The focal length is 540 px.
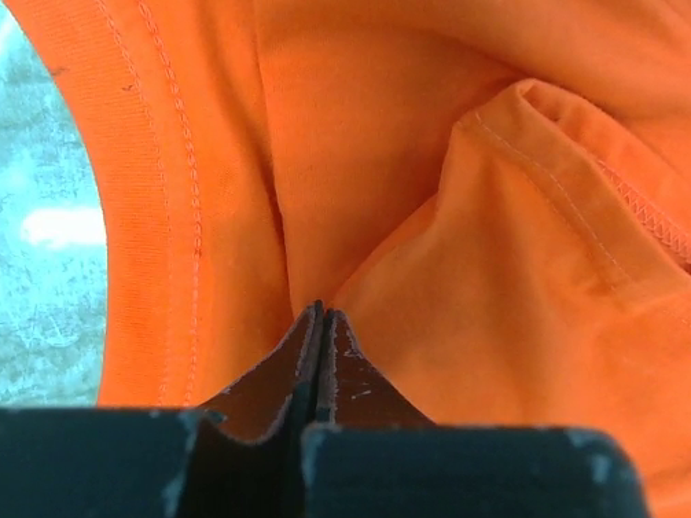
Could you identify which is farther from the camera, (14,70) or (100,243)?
(100,243)

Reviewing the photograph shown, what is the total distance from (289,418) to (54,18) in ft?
0.357

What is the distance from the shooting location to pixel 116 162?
0.140 metres

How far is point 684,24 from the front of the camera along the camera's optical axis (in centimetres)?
13.7

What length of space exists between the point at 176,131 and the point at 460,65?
0.075 m

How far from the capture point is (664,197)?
0.527 ft

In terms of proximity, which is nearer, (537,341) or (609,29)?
(609,29)

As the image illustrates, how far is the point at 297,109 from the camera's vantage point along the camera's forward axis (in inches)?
5.40

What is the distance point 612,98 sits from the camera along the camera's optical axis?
145mm

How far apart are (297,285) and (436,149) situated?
0.055 metres

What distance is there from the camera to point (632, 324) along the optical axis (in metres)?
0.175

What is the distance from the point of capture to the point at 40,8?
12.2cm

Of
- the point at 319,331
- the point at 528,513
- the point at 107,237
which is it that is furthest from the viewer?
the point at 107,237

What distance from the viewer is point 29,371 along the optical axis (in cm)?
16.4

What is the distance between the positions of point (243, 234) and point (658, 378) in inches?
5.78

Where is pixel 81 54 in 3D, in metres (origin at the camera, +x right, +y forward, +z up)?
(-0.063, 0.128, 0.049)

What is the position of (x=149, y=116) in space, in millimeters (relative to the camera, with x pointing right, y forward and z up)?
(-49, 135, 36)

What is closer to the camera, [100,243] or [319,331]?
[319,331]

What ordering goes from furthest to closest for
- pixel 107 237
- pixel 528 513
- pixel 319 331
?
pixel 107 237 > pixel 319 331 > pixel 528 513

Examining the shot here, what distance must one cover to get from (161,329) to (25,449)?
0.422 feet

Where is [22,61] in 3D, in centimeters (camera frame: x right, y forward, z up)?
(-7.9, 13.0, 4.8)

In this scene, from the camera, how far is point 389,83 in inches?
5.43

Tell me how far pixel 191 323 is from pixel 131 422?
128 millimetres
